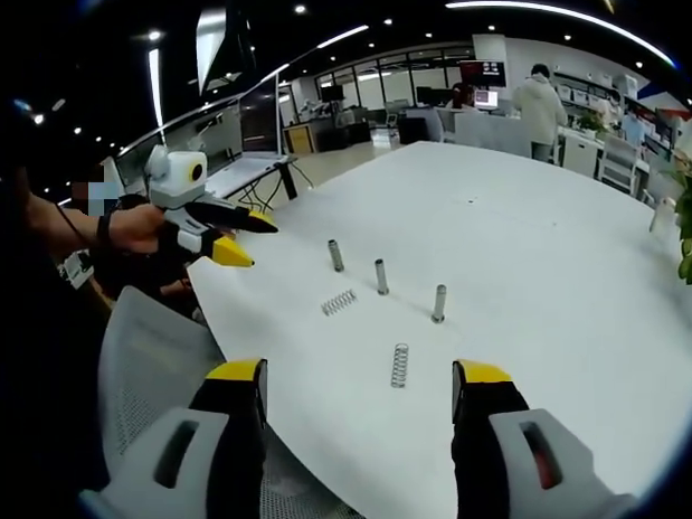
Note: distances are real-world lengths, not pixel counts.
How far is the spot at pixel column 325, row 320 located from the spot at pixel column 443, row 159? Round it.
Approx. 31 inches.

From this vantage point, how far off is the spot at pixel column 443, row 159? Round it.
Approx. 32 inches.

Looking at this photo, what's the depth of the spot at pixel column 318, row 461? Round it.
Approx. 7 inches.

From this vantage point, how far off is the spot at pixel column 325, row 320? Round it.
Approx. 13 inches.

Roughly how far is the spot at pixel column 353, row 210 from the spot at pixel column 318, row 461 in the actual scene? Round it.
Approx. 20 inches.

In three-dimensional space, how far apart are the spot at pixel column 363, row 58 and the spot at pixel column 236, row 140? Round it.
Approx. 148 inches.

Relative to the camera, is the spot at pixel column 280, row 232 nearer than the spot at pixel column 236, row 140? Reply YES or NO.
YES.

